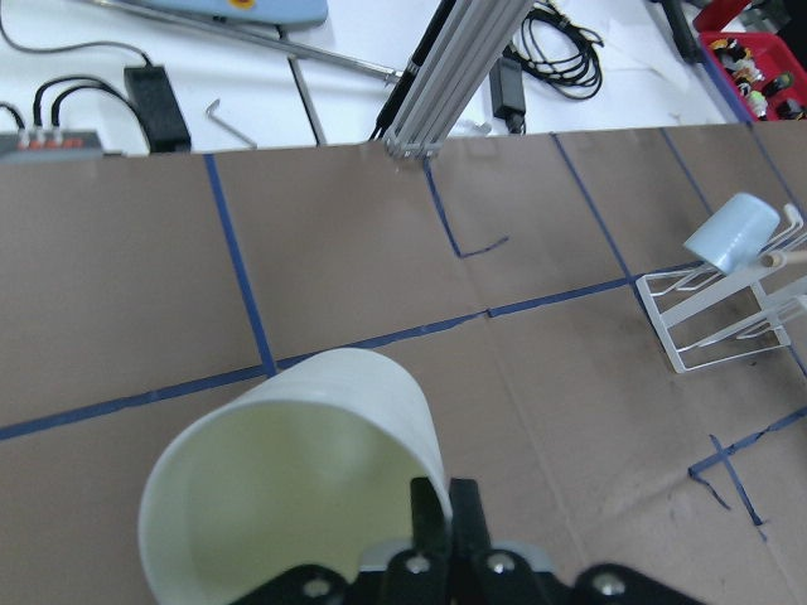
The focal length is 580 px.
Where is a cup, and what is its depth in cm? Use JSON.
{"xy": [735, 233], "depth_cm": 66.3}
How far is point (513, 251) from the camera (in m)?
0.723
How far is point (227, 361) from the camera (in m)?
0.522
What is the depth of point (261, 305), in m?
0.560
